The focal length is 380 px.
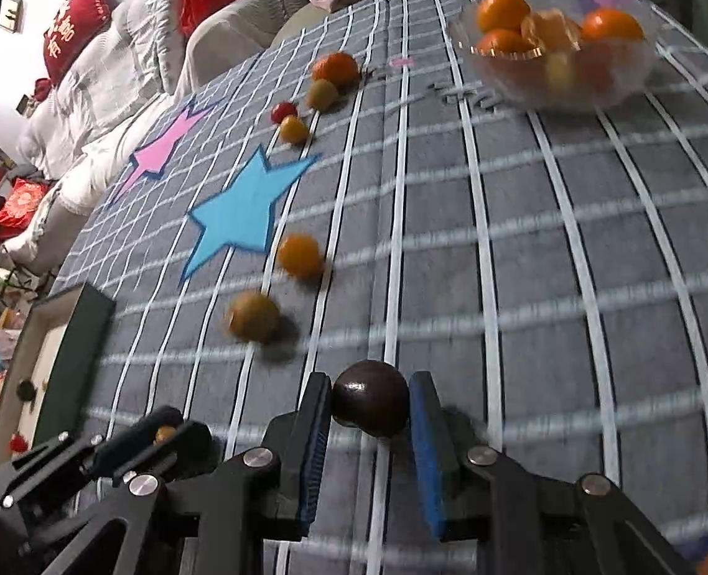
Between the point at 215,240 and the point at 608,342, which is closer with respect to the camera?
the point at 608,342

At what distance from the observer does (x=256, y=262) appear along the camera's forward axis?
0.22 m

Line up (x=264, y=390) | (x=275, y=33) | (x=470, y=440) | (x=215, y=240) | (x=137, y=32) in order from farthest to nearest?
(x=137, y=32)
(x=275, y=33)
(x=215, y=240)
(x=264, y=390)
(x=470, y=440)

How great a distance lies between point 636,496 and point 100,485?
286 millimetres

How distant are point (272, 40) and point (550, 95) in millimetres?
897

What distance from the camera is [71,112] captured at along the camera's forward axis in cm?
164.0

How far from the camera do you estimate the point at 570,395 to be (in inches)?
4.25

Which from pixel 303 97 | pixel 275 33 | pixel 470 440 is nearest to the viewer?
pixel 470 440

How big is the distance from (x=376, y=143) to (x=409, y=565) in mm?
220

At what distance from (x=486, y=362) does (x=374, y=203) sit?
0.10 metres

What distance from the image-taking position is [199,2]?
852 millimetres

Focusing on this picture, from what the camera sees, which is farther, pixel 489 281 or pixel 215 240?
pixel 215 240

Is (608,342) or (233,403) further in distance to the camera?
(233,403)

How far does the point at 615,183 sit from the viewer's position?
0.449 ft

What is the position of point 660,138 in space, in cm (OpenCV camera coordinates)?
(15.2, -7.5, 13.5)

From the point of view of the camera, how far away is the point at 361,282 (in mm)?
173

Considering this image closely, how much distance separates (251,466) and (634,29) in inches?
9.29

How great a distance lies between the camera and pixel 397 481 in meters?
0.12

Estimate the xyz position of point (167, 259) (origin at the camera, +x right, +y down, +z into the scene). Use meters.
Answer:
(-0.148, -0.022, 0.278)

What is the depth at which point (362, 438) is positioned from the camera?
0.13 meters

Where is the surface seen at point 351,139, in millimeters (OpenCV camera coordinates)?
(-2, -98, 241)

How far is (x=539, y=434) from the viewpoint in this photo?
106mm

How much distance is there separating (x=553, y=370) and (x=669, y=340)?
4.5 centimetres
